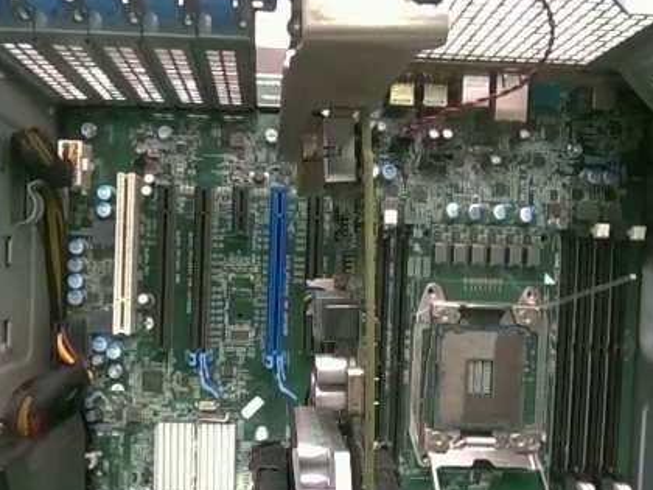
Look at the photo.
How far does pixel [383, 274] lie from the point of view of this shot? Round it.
About 34 cm.
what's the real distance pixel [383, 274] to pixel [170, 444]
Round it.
About 15 cm.
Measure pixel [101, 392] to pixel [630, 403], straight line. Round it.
About 30 cm.
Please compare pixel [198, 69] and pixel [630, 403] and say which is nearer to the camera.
Pixel [198, 69].
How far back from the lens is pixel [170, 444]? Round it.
About 32 cm.
